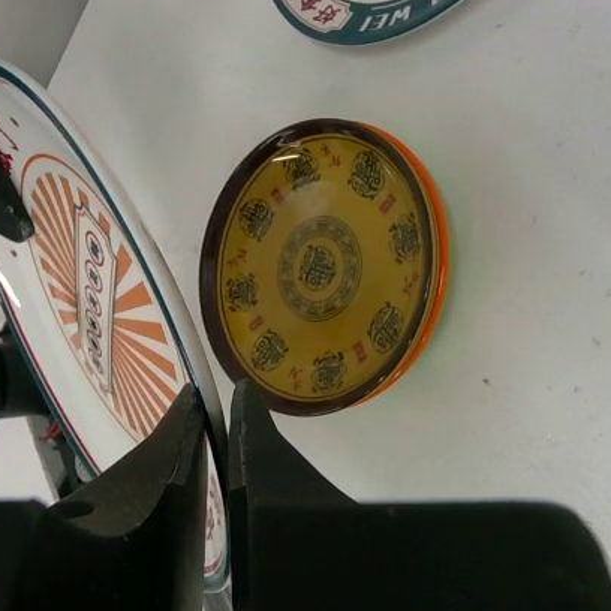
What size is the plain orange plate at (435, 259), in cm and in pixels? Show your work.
Real size ~ 14.6 cm
Opposite edges: (324, 120), (324, 414)
Size in the image = 414 - 120 = 294 px
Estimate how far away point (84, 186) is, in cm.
18.3
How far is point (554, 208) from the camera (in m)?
0.25
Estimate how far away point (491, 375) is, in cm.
26.6
